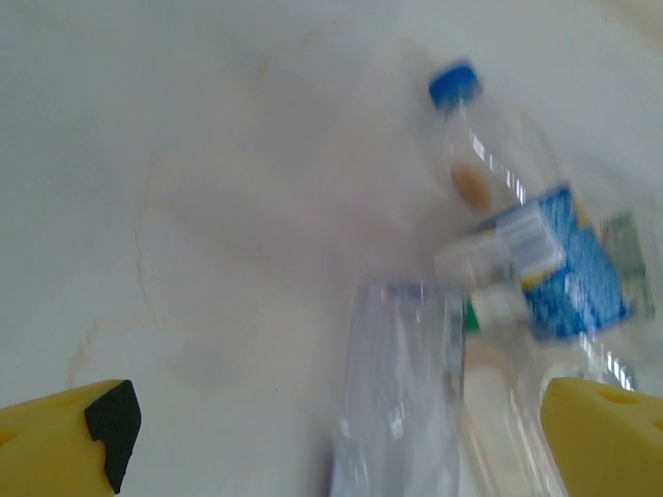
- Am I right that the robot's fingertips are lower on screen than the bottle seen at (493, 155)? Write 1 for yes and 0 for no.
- 1.
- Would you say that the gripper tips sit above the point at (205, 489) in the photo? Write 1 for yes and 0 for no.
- 1.
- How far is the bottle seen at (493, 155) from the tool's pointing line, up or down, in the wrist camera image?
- Up by 0.6 in.
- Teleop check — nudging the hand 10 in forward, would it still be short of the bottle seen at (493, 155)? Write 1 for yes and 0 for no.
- 0
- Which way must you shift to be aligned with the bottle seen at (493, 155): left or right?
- Right.
